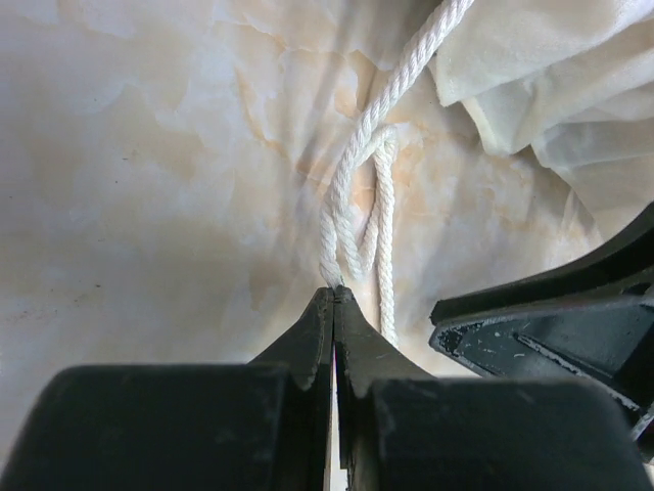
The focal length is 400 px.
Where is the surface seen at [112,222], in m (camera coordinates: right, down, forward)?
(-0.065, -0.007, 0.118)

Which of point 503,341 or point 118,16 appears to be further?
point 503,341

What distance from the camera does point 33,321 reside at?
0.108 meters

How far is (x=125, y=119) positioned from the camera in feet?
0.387

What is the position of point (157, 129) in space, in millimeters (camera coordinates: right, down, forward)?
(-55, -36, 124)

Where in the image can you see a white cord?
(358,195)

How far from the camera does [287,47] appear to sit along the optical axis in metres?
0.150

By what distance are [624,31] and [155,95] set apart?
0.571 feet

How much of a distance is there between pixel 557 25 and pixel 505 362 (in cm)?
12.6

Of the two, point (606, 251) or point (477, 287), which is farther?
point (477, 287)

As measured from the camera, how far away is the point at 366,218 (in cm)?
18.2

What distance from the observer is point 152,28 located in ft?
0.396

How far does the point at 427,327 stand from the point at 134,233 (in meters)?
0.154

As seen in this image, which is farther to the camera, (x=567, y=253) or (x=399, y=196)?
(x=567, y=253)

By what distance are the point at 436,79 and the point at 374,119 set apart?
28 millimetres

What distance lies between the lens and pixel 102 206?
11.6 centimetres

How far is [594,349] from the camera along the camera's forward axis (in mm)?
156

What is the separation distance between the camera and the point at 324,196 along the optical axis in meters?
0.163
